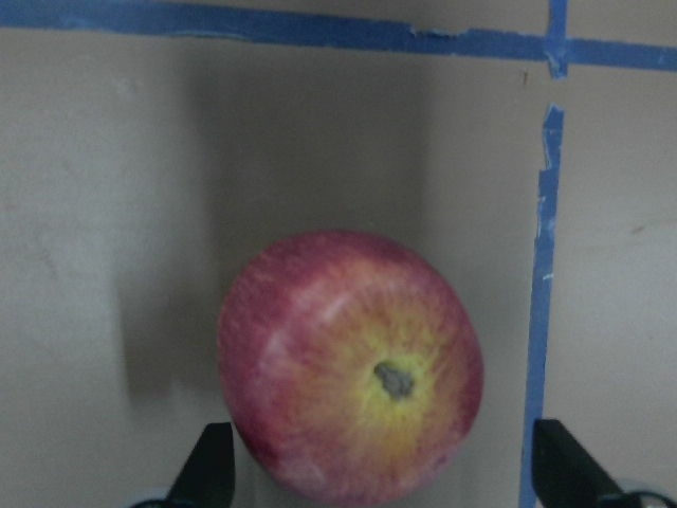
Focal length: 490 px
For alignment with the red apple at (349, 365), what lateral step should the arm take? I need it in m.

0.010 m to the left.

